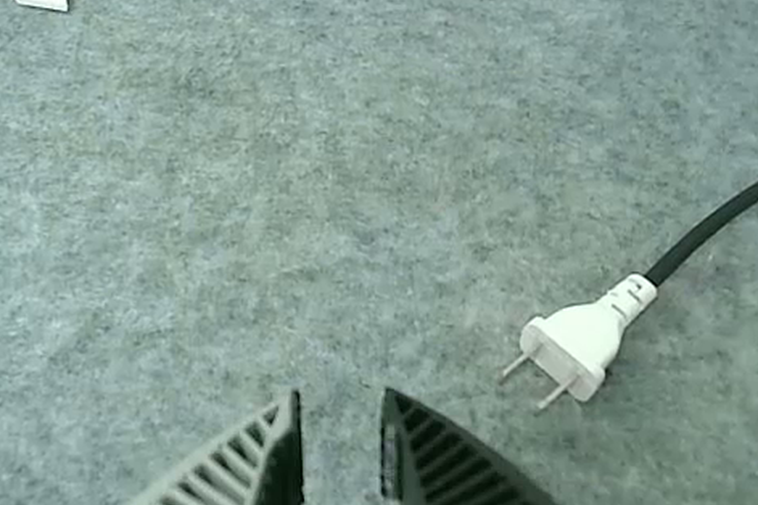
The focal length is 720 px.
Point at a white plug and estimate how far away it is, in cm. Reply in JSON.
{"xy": [572, 343], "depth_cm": 18.8}
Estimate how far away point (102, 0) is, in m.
0.279
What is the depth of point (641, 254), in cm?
22.0
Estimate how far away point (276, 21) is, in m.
0.274
